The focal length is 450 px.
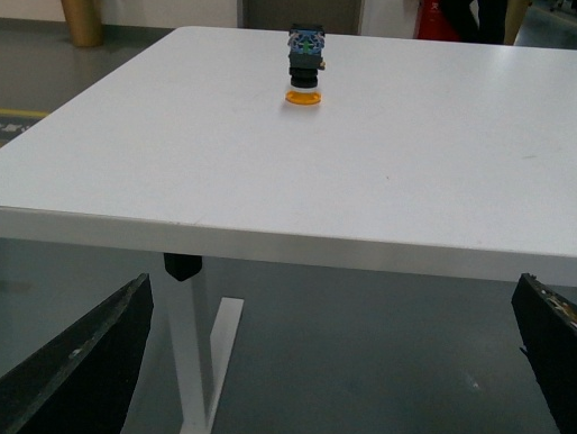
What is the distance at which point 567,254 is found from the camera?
289mm

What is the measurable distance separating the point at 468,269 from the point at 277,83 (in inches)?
14.07

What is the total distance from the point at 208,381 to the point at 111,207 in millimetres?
536

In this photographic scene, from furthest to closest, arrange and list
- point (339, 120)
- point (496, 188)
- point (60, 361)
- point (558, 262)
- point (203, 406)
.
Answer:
point (203, 406) > point (339, 120) > point (496, 188) > point (558, 262) > point (60, 361)

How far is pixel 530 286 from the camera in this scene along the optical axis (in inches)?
3.77

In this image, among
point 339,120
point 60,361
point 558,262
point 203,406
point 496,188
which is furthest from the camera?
point 203,406

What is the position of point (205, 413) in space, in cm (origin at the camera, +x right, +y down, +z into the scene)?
(-14.3, 34.0, 78.5)

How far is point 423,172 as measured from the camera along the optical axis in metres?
0.374

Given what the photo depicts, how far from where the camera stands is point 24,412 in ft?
0.207

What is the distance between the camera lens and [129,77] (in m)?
0.559

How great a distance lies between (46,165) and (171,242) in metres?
0.137

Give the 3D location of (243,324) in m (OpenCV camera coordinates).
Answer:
(-0.121, 0.284, 1.201)

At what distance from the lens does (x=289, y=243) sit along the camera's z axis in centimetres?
29.7

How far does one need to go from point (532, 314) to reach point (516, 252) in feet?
0.712

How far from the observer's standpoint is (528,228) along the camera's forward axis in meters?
0.311

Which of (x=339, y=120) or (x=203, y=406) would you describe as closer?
(x=339, y=120)

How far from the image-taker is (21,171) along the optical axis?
1.134ft

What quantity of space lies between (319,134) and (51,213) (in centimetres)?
24.3

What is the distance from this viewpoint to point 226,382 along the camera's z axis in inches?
41.14

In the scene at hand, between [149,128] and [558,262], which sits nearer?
[558,262]

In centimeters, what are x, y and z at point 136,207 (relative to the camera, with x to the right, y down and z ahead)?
(-10.5, -0.7, 31.0)

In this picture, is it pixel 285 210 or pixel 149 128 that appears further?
pixel 149 128
